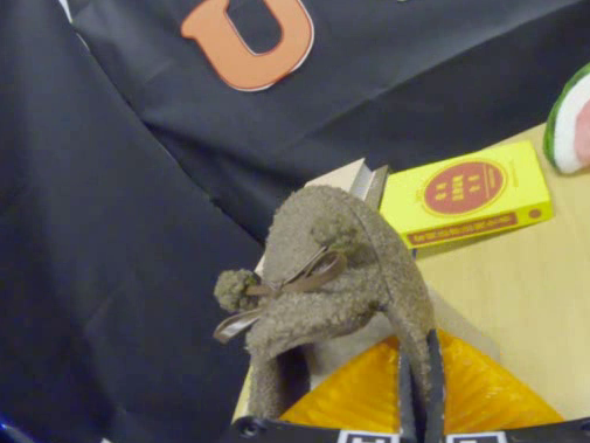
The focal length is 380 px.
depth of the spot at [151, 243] 38.8 inches.
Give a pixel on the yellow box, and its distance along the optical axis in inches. [473, 194], 19.9 inches
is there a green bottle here No.
